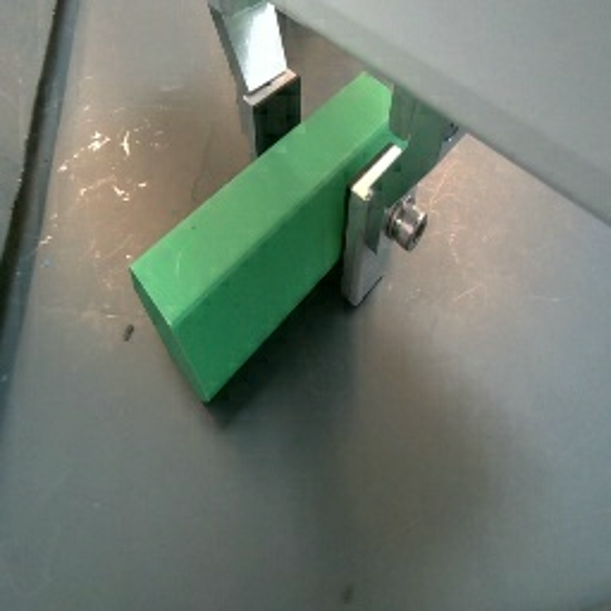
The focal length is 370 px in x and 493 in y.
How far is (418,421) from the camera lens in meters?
0.120

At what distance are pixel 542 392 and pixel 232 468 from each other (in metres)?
0.104

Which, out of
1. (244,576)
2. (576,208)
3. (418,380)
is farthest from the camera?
(576,208)

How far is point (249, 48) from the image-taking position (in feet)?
0.468

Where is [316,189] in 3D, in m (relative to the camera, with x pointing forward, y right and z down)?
(0.129, 0.006, -0.030)

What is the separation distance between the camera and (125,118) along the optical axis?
18.8cm

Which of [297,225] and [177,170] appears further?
[177,170]

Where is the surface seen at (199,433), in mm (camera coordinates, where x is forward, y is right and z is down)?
(119, -32, 31)

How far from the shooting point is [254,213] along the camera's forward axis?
124mm

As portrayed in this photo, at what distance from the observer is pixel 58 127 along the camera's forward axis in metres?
0.186

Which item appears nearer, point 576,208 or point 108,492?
point 108,492

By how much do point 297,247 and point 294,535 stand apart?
70mm

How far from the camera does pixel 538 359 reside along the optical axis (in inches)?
5.09

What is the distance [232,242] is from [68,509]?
0.078 metres

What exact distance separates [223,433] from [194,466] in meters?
0.011

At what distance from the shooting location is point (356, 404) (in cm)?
12.3

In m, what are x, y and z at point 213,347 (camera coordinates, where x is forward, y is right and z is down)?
(0.121, -0.028, 0.010)

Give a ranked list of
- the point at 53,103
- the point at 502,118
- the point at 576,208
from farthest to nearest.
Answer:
the point at 53,103
the point at 576,208
the point at 502,118

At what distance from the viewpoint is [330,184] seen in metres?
0.132

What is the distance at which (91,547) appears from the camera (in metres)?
0.106

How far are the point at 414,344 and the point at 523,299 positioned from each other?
0.046 metres

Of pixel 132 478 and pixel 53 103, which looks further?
pixel 53 103

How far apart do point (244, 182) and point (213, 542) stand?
8.7cm
